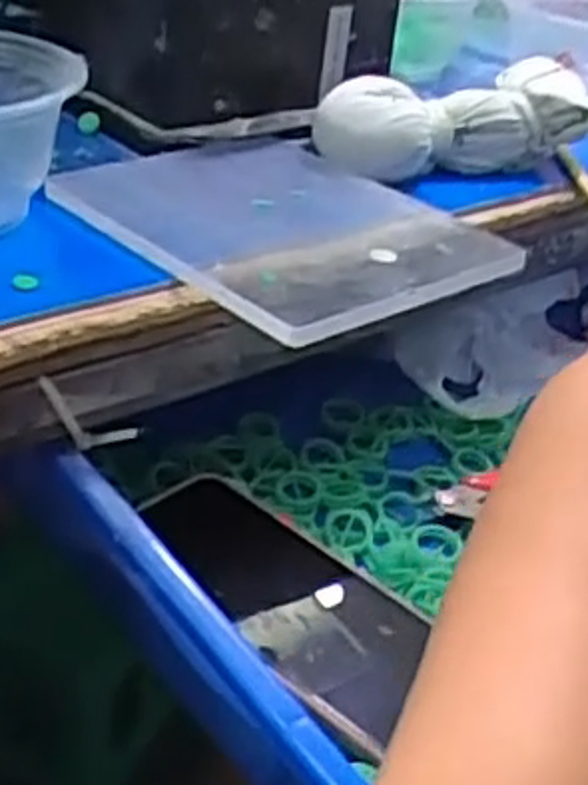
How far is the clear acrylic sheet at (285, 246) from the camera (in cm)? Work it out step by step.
Endpoints: (46, 186), (524, 263)
True size ≈ 20.9 cm
Size in pixels = √((524 - 46)² + (263 - 186)²) = 484 px
Focal length ≈ 1150 px
Depth = focal length · true size / size in pixels = 1150 · 20.9 / 484 = 49.7 cm
